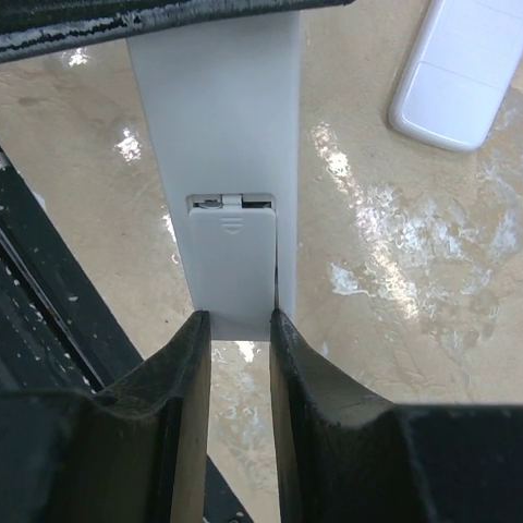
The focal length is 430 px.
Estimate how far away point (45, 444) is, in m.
0.03
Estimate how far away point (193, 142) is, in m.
0.10
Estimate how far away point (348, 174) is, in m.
0.25
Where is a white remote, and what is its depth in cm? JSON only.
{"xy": [467, 51], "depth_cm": 22.0}
